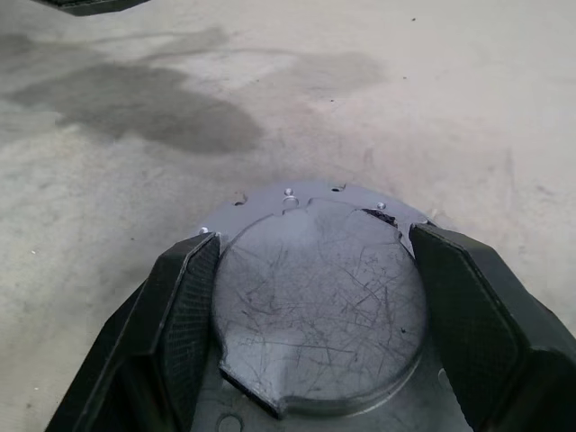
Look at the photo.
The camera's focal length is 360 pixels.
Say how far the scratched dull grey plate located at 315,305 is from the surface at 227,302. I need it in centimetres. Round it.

Estimated: 2 cm.

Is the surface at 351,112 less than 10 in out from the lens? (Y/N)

Y.

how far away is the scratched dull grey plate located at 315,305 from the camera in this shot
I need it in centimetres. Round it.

9 cm or so.

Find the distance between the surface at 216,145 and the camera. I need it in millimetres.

158 mm, roughly.

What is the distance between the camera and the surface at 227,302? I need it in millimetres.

91 mm, roughly.

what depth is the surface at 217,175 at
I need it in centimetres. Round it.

It's 15 cm away.

